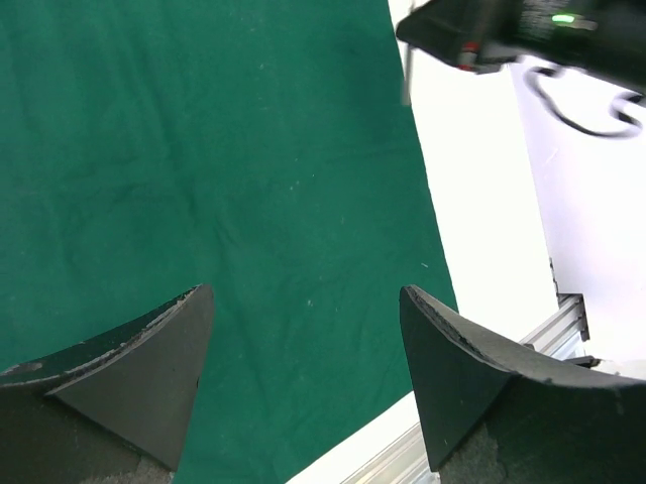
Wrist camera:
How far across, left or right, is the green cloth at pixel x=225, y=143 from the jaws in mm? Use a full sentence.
The sideways correction needed to align the end effector with the green cloth is 87 mm left.
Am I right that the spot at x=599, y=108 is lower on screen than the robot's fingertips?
No.
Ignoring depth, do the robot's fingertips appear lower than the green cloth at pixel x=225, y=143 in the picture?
Yes.
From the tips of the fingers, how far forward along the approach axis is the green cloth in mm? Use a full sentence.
In the gripper's forward direction, the gap from the tips to the green cloth measures 223 mm.
